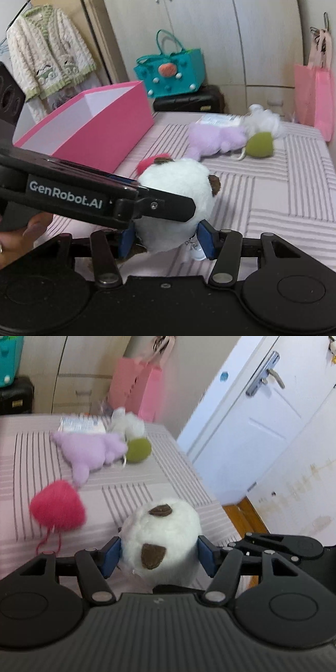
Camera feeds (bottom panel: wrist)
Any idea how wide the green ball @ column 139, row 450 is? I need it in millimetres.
approximately 44 millimetres
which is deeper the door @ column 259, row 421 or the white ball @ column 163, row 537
the door
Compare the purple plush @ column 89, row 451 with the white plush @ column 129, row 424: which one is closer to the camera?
the purple plush
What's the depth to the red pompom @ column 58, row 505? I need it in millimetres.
approximately 183 millimetres
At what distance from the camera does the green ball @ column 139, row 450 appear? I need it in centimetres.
approximately 31.7 centimetres
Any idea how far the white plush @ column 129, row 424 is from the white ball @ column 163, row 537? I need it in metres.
approximately 0.259 metres
